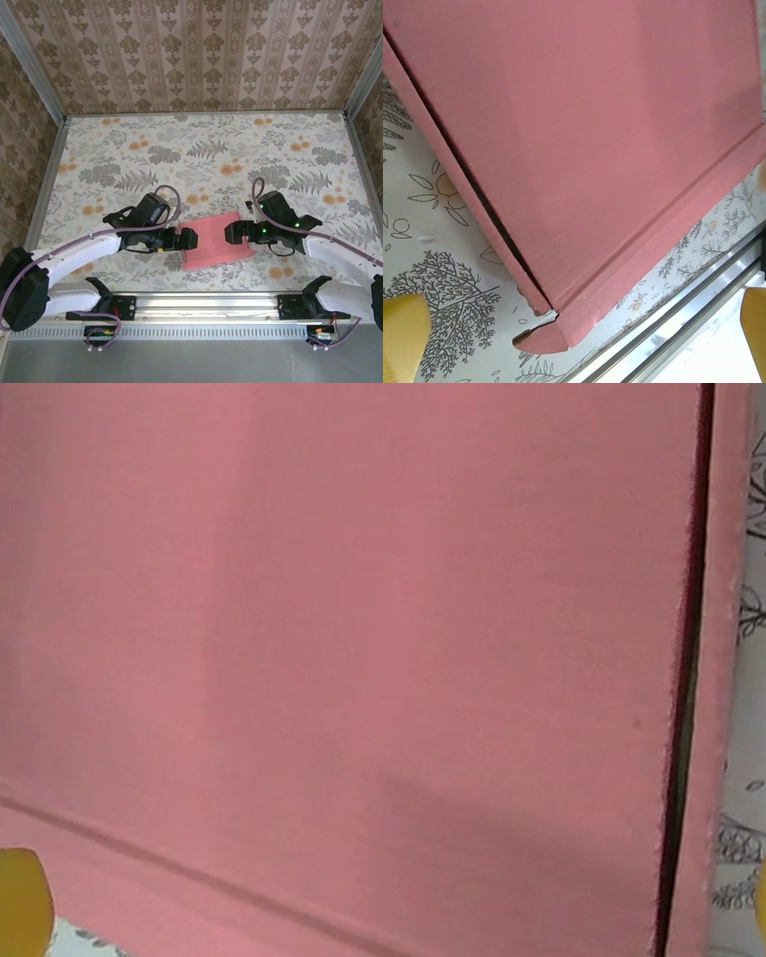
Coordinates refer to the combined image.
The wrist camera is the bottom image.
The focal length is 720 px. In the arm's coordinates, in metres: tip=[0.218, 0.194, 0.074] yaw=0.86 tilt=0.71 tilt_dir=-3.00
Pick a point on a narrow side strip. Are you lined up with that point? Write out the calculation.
Narrow side strip: at (730, 590)
Going straight down, the gripper lands at: (509, 815)
Gap right in the picture ~ 0.035 m
Gap up in the picture ~ 0.038 m
Picture right, in the arm's axes = (cos(yaw), sin(yaw)) = (cos(0.86), sin(0.86)) = (0.652, 0.758)
Picture up, in the arm's axes = (-sin(yaw), cos(yaw)) = (-0.758, 0.652)
Move = gap right * picture right + gap up * picture up = 0.035 * (0.652, 0.758) + 0.038 * (-0.758, 0.652) = (-0.006, 0.051) m
Goal = tip + move = (0.218, 0.194) + (-0.006, 0.051) = (0.212, 0.245) m
Length of the move = sqrt((-0.006)**2 + 0.051**2) = 0.051 m
Lined up (within 0.02 m)? 0.051 >= 0.02, so no
